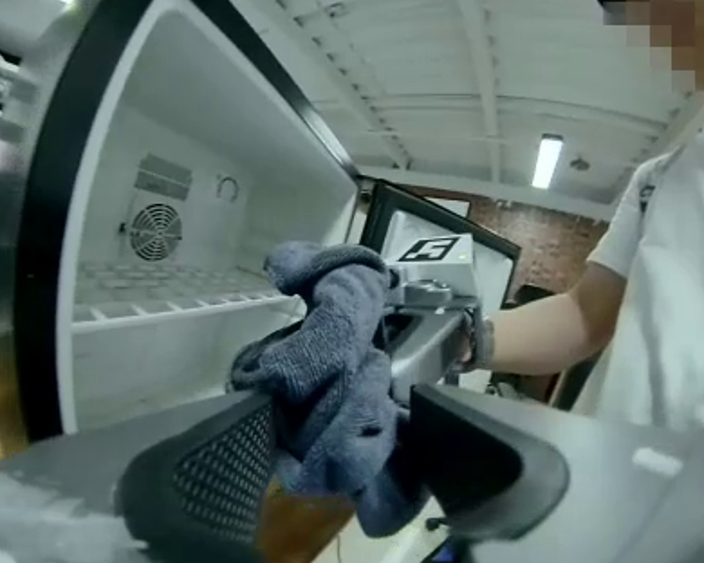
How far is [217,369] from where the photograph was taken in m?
0.51

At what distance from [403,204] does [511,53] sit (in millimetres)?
2265

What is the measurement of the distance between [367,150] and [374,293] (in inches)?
175.72

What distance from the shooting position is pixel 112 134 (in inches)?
8.60

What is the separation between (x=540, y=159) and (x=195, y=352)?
3062 millimetres

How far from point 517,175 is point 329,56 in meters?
2.95

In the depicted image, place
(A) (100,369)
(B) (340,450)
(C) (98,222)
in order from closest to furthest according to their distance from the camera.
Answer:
(B) (340,450), (C) (98,222), (A) (100,369)

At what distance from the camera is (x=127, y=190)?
26.3 cm

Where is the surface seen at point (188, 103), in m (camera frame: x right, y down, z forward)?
(-0.153, -0.164, 0.198)

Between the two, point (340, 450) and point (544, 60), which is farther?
point (544, 60)

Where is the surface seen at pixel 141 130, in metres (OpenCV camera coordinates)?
(-0.259, -0.181, 0.250)

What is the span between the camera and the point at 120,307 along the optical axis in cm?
17.3

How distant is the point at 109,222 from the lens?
0.25 metres

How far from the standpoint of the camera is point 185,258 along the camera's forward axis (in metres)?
0.39

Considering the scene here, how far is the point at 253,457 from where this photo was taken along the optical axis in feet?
0.30

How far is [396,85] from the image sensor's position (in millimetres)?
2414

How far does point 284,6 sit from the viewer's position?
156.0 centimetres

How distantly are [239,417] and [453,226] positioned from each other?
0.50 m

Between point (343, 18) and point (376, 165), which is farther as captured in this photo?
point (376, 165)

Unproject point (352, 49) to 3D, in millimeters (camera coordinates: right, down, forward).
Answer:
(32, -2143, 2003)

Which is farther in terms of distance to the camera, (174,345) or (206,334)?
(206,334)

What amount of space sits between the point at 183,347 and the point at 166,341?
0.04 m

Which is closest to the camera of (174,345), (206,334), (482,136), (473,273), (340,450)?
(340,450)
